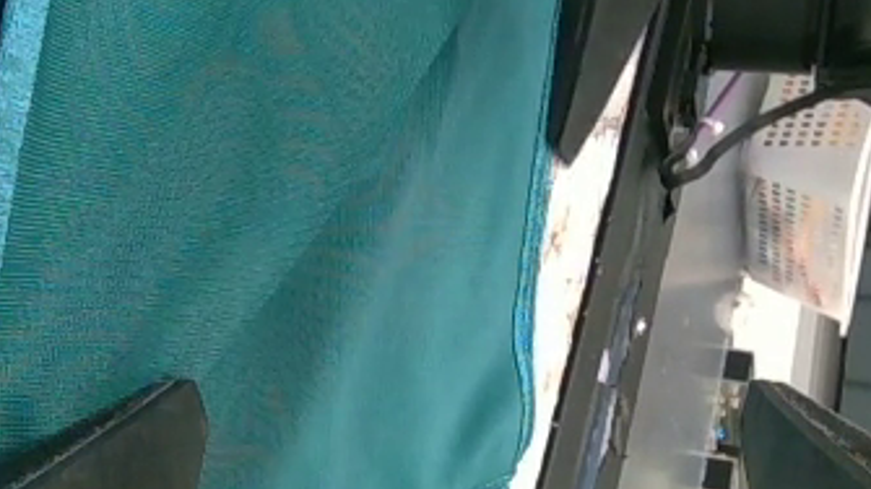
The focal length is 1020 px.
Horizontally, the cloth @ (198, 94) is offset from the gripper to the left.
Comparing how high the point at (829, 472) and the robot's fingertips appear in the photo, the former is lower.
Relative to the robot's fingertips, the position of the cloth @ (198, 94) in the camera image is higher.
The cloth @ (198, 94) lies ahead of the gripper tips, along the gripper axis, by 3.5 cm.
